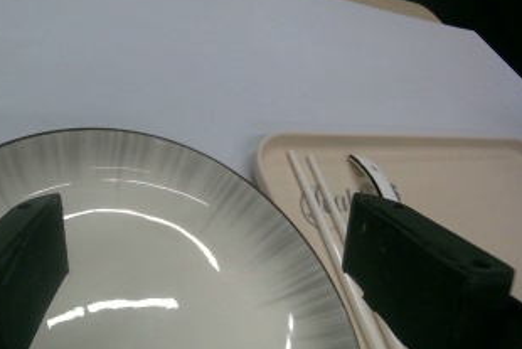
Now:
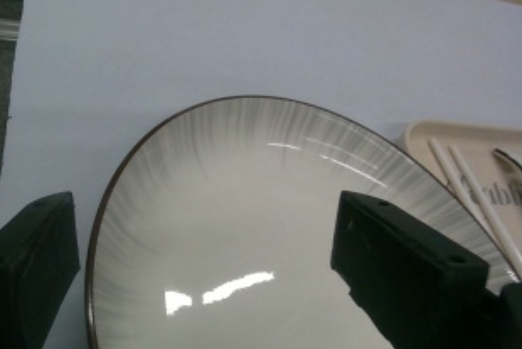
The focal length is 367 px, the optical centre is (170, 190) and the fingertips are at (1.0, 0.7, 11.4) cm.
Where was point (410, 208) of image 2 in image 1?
[251, 232]
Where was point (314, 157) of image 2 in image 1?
[151, 188]
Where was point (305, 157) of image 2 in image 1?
[142, 189]
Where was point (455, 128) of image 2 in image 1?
[311, 138]
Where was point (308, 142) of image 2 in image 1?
[144, 173]
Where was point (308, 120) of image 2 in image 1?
[140, 149]
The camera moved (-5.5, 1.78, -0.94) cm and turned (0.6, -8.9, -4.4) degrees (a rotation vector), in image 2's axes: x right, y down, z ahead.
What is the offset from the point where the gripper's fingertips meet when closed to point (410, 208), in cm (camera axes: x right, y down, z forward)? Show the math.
In image 1: (251, 232)
Lens distortion: small
Without the rotation = (251, 232) rotated by (-0.6, 8.9, 4.4) degrees = (310, 247)
Disparity in x = 310 − 410 = -100 px
Pixels from centre = 310 − 170 = 140 px
Depth = (focal length × move right − pixels from centre × move ahead) ÷ disparity = (367 × (-5.5) − 140 × (-0.94)) ÷ (-100) = (-2018.5 − (-131.6)) ÷ (-100) = -1886.9 ÷ (-100) = 18.9 cm
Right of the camera = (x − centre x) × depth ÷ focal length = (410 − 170) × 18.9 ÷ 367 = 12.4 cm
Down from the camera = (y − centre y) × depth ÷ focal length = (208 − 190) × 18.9 ÷ 367 = 0.9 cm
Offset = (right, down, depth) − fingertips = (12.4, 0.9, 18.9) − (1.0, 0.7, 11.4) = (11.4, 0.2, 7.5) cm
Between the fingers? no
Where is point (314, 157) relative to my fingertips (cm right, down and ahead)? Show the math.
In image 1: (151, 188)
Lens distortion: small
Without the rotation = (151, 188) rotated by (-0.6, 8.9, 4.4) degrees = (208, 193)
Disparity in x = 208 − 314 = -106 px
Pixels from centre = 208 − 170 = 38 px
Depth = (focal length × move right − pixels from centre × move ahead) ÷ disparity = (367 × (-5.5) − 38 × (-0.94)) ÷ (-106) = (-2018.5 − (-35.72)) ÷ (-106) = -1982.78 ÷ (-106) = 18.7 cm
Right of the camera = (x − centre x) × depth ÷ focal length = (314 − 170) × 18.7 ÷ 367 = 7.3 cm
Down from the camera = (y − centre y) × depth ÷ focal length = (157 − 190) × 18.7 ÷ 367 = -1.7 cm
Offset = (right, down, depth) − fingertips = (7.3, -1.7, 18.7) − (1.0, 0.7, 11.4) = (6.3, -2.4, 7.3) cm
Between the fingers? no
